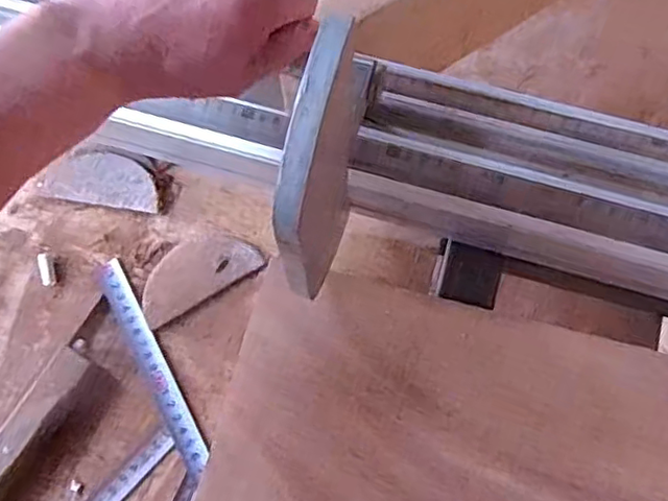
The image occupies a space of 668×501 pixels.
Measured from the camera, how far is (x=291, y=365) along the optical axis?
1.366 feet

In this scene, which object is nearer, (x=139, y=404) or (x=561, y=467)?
(x=561, y=467)

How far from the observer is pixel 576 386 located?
15.76 inches

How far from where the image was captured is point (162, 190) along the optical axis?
0.50m

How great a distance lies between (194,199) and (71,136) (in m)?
0.20

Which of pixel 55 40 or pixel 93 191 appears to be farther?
pixel 93 191

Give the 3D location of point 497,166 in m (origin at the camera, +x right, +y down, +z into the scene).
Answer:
(0.103, -0.053, 0.399)

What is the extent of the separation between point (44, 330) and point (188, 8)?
281mm

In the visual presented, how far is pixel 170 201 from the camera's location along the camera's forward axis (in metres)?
0.50

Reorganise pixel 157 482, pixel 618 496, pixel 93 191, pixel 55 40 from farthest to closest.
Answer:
1. pixel 93 191
2. pixel 157 482
3. pixel 618 496
4. pixel 55 40

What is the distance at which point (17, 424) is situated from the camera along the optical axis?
42.6 centimetres

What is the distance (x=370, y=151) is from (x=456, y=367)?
0.495 ft

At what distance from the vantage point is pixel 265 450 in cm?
40.5

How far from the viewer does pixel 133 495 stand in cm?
42.9

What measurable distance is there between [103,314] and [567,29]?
4.276ft

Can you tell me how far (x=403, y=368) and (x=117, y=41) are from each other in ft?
0.84

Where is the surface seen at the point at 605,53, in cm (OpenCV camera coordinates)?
(59.3, -42.9, 137.7)

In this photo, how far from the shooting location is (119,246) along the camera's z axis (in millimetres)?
488

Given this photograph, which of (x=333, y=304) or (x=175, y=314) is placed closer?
(x=333, y=304)

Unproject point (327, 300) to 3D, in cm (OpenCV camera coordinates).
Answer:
(-0.5, 3.3, 42.2)

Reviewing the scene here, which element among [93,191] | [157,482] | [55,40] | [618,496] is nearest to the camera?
[55,40]

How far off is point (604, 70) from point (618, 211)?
43.96 inches

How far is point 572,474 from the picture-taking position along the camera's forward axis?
0.39 m
